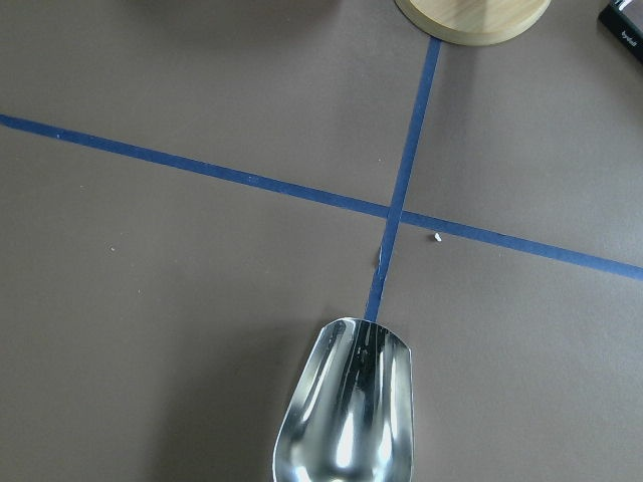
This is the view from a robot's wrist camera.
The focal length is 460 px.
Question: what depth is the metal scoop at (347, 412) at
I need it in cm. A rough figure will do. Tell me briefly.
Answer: 34 centimetres from the camera.

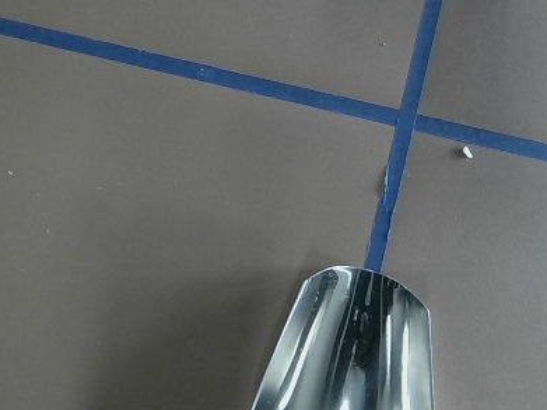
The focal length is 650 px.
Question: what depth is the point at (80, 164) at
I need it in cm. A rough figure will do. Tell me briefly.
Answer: 38 centimetres from the camera.

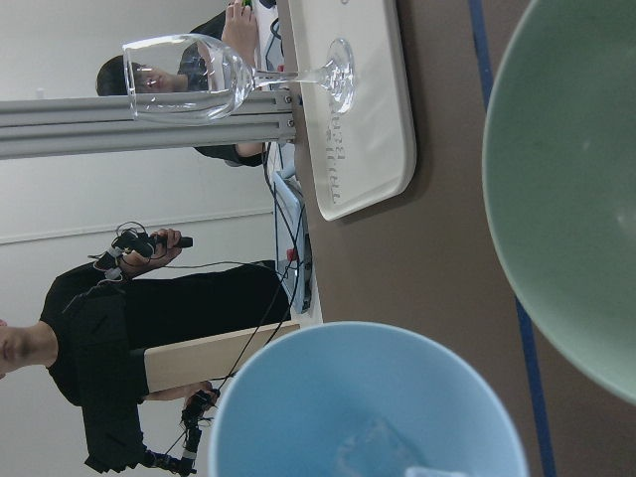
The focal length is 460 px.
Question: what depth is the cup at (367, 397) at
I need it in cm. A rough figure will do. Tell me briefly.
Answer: 18 centimetres from the camera.

